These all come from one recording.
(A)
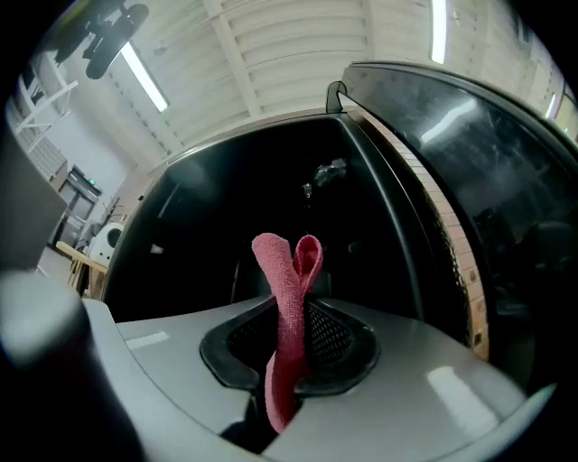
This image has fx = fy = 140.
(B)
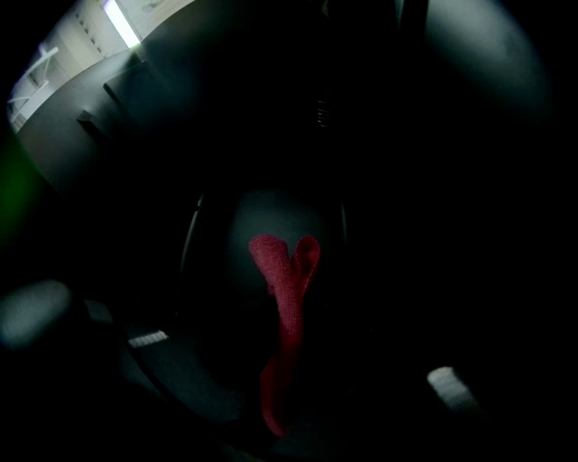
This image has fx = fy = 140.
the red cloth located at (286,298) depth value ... 8.7 centimetres
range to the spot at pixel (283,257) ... 10.2 centimetres
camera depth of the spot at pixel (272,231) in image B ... 21.5 centimetres
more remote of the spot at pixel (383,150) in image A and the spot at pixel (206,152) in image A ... the spot at pixel (206,152) in image A
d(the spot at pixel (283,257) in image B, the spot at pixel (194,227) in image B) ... 22.7 centimetres
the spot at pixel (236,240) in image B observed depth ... 21.9 centimetres
